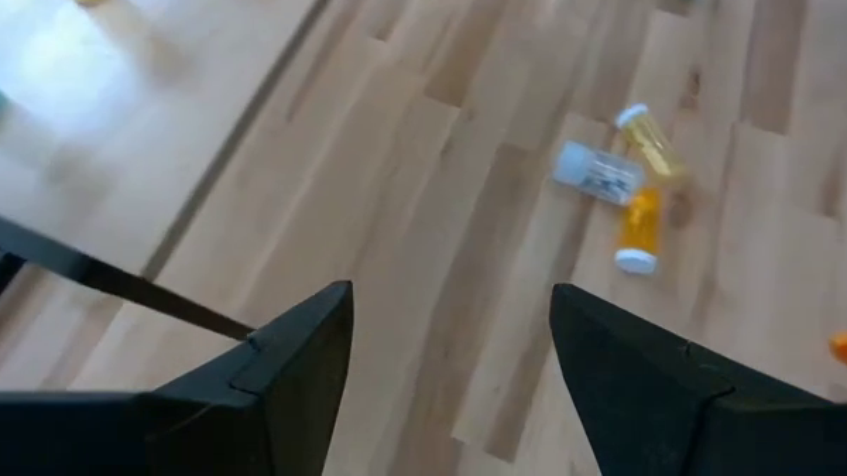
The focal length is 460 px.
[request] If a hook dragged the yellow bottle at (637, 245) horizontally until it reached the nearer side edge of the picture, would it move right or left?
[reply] right
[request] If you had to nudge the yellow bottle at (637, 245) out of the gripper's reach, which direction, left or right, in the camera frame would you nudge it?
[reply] right
